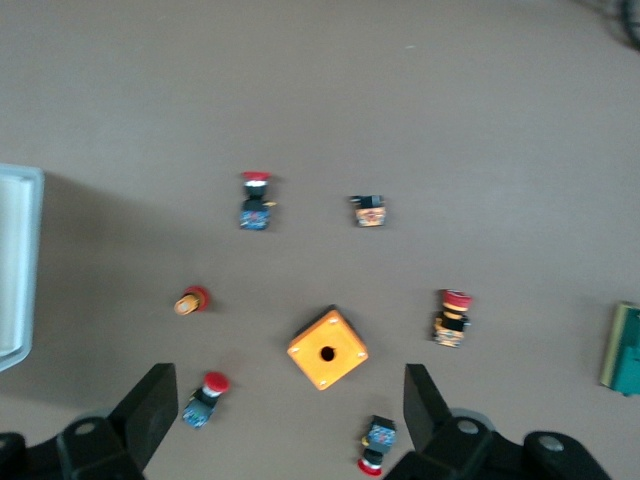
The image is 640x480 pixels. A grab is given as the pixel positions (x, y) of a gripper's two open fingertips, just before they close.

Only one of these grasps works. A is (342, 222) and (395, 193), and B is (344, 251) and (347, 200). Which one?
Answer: A

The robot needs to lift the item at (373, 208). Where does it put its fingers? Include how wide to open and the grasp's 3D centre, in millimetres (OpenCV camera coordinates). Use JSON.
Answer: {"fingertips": [[347, 211], [387, 209]], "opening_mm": 55, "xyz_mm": [63, -48, 540]}

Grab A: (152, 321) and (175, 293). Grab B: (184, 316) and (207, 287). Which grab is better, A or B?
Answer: B

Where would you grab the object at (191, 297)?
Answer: [[185, 316], [202, 283]]

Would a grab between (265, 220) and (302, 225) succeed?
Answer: No

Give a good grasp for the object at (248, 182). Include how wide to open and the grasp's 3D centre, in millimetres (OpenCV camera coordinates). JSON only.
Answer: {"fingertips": [[239, 199], [277, 202]], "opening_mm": 54, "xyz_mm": [-91, -61, 544]}

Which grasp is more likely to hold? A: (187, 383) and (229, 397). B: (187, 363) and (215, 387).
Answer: A

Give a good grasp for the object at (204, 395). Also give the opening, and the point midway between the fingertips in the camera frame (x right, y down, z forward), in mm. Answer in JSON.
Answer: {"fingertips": [[190, 384], [223, 405]], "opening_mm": 59, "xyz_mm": [-173, 226, 578]}

